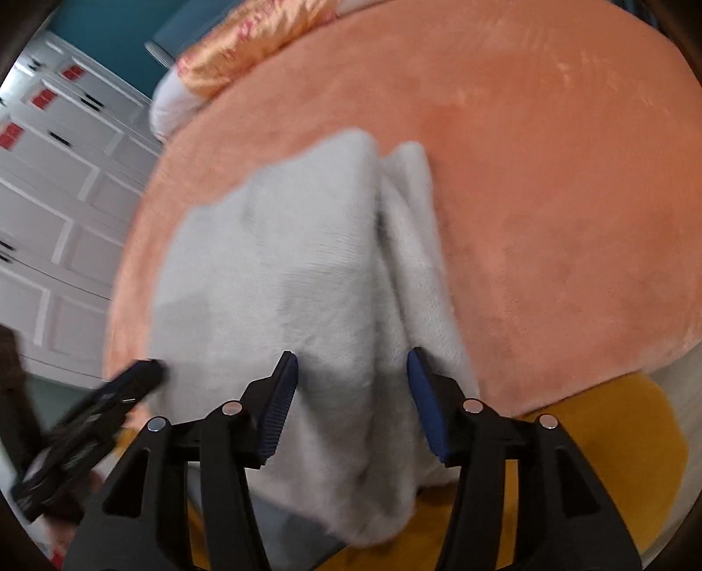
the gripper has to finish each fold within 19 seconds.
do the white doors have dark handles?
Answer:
yes, they do
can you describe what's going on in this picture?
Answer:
a pale grey piece of fabric is partly folded over on a soft orange surface, with black gripper fingers reaching in from the bottom. there's a shiny patterned pillow at the far end and white panelled doors off to the left. something mustard yellow shows along the near edge.
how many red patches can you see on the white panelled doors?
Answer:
three
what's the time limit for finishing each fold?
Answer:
each fold has to be done within 19 seconds.
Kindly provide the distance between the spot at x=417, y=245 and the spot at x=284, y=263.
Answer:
6.8 centimeters
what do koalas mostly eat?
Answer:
koalas mostly eat eucalyptus leaves.
